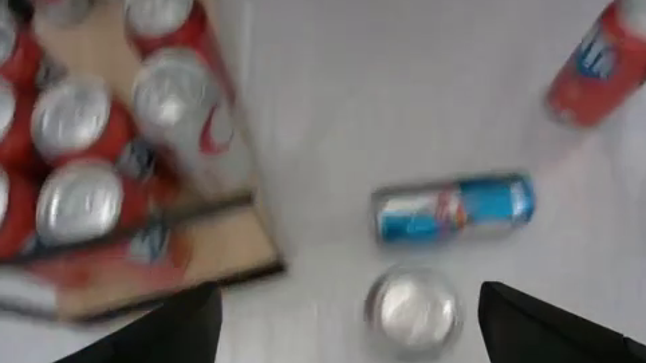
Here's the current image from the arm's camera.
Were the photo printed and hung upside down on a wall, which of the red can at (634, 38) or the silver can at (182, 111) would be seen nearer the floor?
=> the red can
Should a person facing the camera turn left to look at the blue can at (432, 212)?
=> yes
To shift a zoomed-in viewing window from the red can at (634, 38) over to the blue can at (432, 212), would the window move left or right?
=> left
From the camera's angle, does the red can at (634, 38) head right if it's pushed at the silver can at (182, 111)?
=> no
